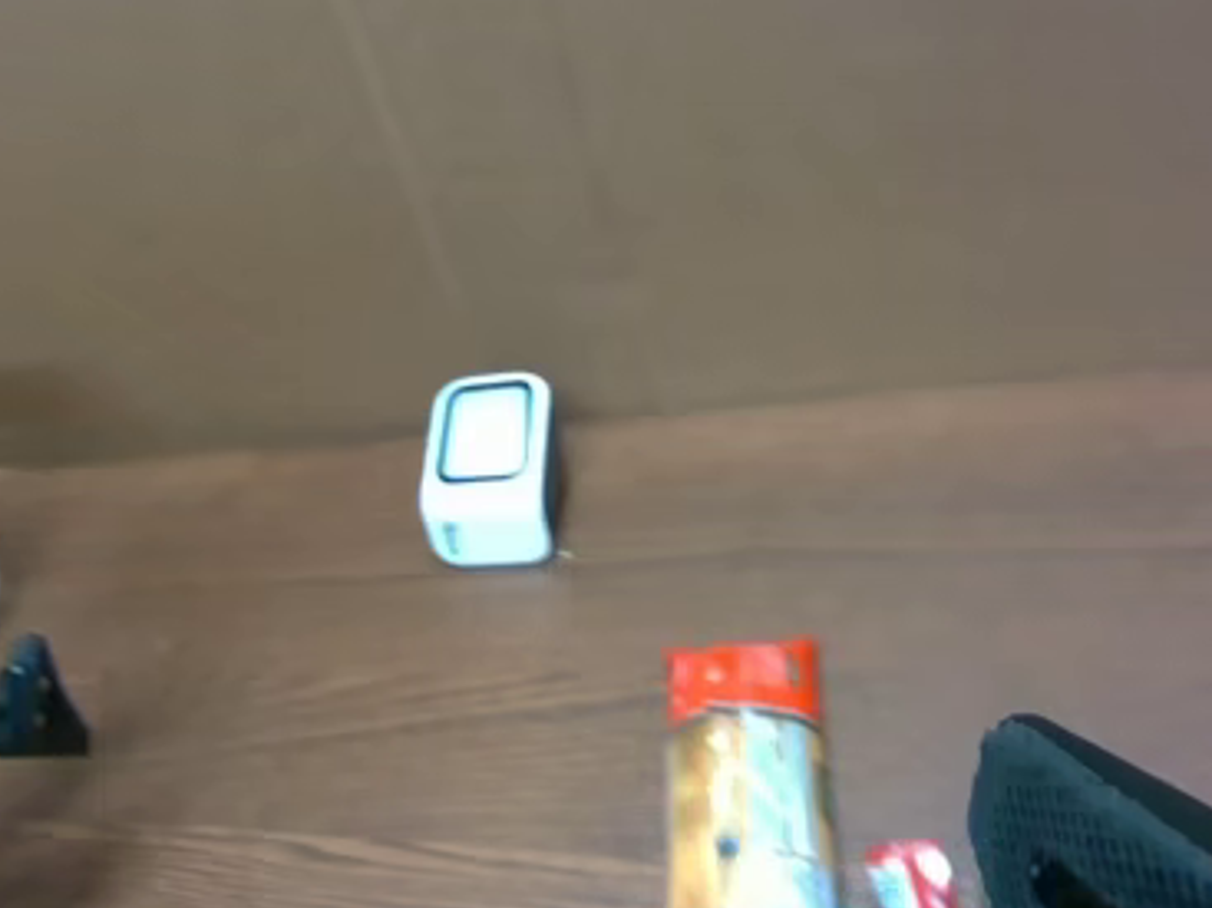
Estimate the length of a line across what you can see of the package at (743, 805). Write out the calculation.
Physical size ~ 7.6 cm
Endpoints: (672, 805), (823, 805)
Apparent size = 823 - 672 = 151 px
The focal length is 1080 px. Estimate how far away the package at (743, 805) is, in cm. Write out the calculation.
Distance = focal length * physical size / apparent size = 1080 * 7.6 / 151 = 54.4 cm
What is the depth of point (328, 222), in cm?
83.8
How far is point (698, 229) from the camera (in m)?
0.756
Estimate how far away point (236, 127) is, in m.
0.805
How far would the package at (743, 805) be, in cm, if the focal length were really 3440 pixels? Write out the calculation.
Distance = focal length * physical size / apparent size = 3440 * 7.6 / 151 = 173.1 cm
